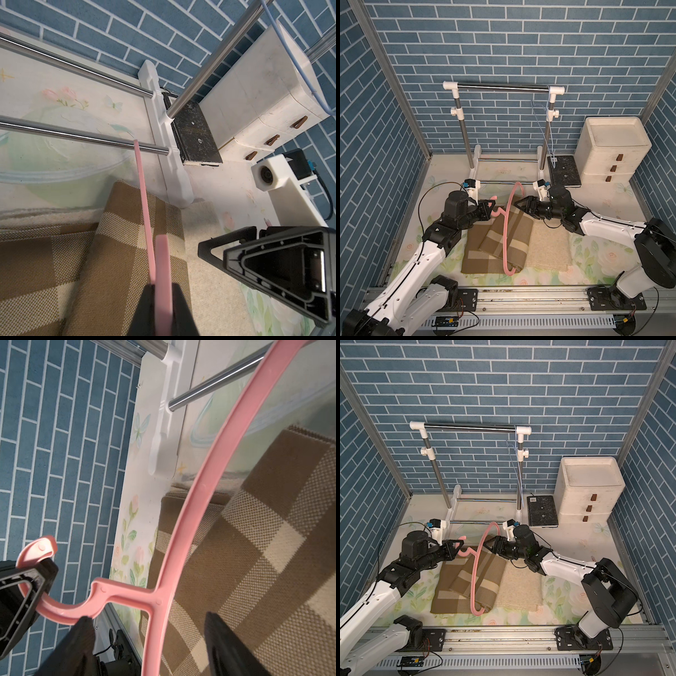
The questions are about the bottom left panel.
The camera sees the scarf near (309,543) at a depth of 133 mm.
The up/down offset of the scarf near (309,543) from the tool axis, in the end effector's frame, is 11 mm up.
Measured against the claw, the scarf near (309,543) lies right.
